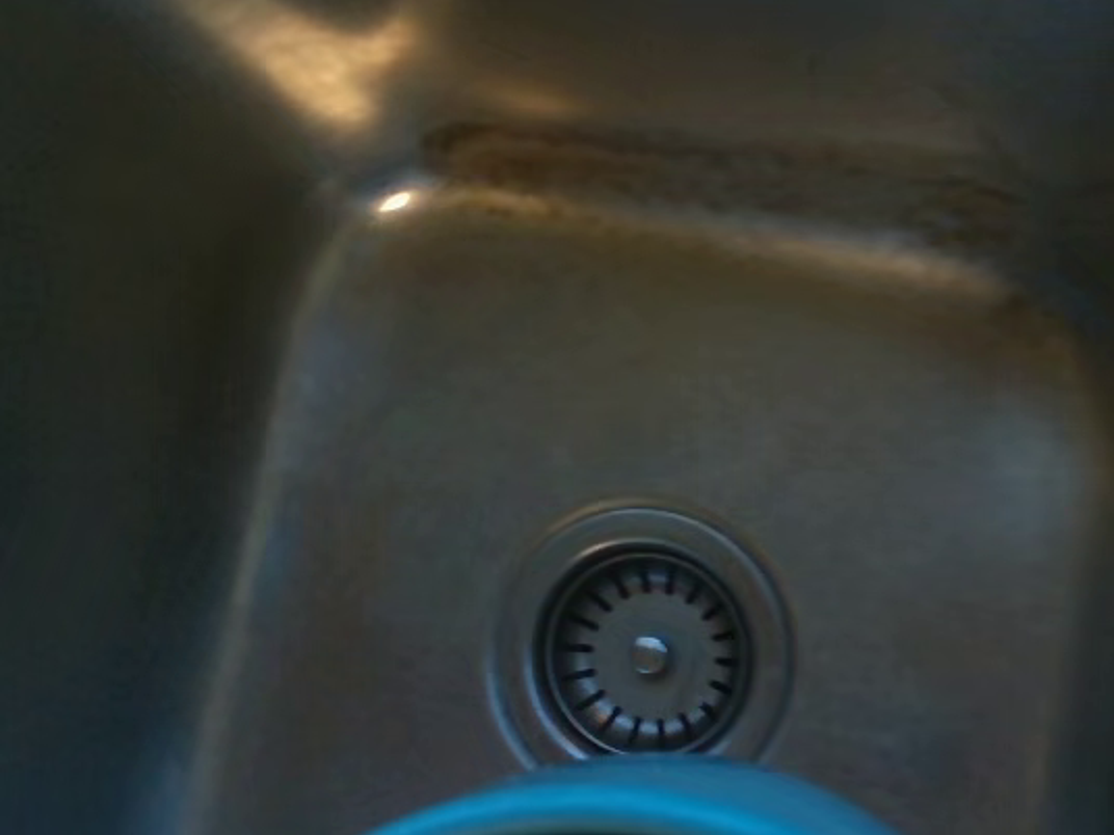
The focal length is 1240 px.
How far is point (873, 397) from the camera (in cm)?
38.1
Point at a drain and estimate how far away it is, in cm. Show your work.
Position in the image: (612, 613)
Edge pixels: (545, 652), (747, 652)
Size in the image = 747 − 545 = 202 px
Physical size ≈ 6.4 cm
Distance = focal length × physical size ÷ size in the image = 1240 × 6.4 ÷ 202 = 39.3 cm
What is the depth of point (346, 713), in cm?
39.7
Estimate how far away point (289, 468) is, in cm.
40.9
